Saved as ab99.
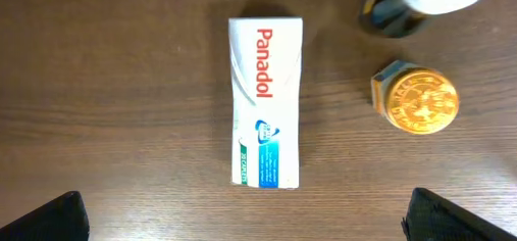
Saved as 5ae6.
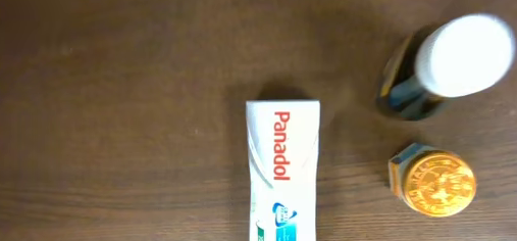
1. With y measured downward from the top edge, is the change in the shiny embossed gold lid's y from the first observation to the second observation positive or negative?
Positive
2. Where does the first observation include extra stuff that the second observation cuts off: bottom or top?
Bottom
